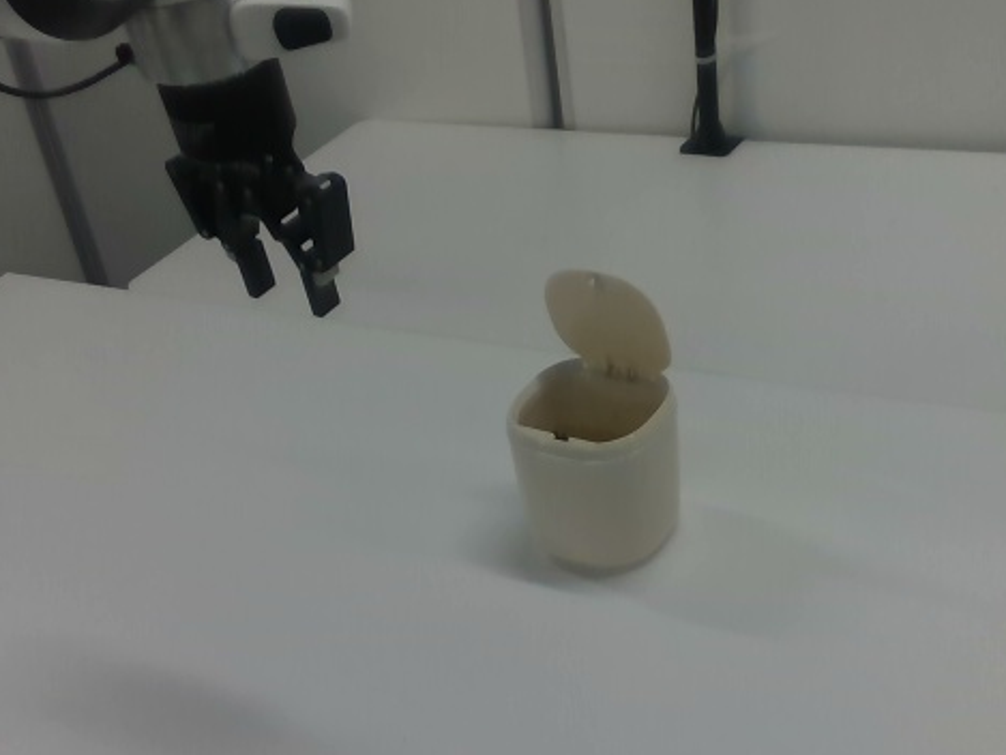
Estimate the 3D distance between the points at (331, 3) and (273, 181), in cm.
11.8
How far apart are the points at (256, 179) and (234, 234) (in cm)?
6.3
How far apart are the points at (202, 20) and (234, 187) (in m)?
0.13
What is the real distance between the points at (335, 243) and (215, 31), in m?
0.15
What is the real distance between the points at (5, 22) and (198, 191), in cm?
22.5
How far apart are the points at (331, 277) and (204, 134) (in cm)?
12.9
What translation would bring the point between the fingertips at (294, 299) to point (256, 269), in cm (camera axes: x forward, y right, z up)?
0.2, -2.7, 2.1
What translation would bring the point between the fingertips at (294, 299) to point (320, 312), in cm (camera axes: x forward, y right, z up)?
-2.6, 2.2, -1.1
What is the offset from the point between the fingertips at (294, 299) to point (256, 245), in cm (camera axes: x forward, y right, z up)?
-0.3, -2.6, 3.7
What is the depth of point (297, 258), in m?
0.84
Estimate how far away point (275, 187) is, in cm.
81.3
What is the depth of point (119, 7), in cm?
66.5
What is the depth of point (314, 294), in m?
0.86
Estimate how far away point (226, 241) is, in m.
0.88
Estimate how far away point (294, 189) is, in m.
0.81
